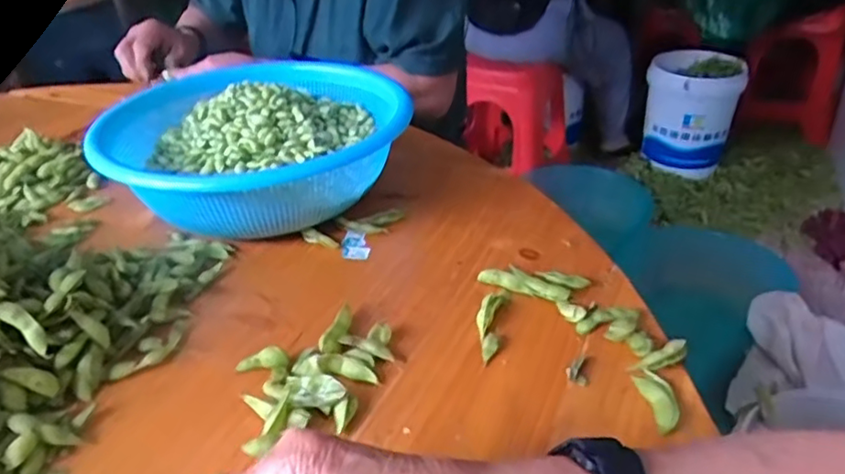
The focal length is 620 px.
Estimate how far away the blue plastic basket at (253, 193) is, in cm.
60.3
